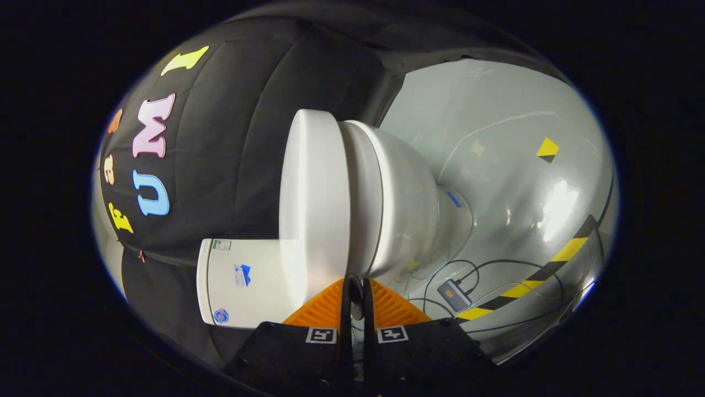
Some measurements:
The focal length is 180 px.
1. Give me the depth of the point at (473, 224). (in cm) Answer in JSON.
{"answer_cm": 38.7}
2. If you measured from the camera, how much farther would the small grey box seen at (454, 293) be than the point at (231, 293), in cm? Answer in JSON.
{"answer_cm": 5.9}
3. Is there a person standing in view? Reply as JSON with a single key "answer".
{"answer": "no"}
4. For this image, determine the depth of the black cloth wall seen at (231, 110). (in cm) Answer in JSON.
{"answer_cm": 48.9}
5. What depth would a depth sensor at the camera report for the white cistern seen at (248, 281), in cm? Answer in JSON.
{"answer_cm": 37.2}
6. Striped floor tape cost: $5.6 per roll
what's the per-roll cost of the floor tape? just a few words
$5.6 per roll
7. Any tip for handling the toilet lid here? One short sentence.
Grip the lid by its edge and move it slowly so it doesn't slam.
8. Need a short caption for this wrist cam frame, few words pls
Gripper in front of a white toilet
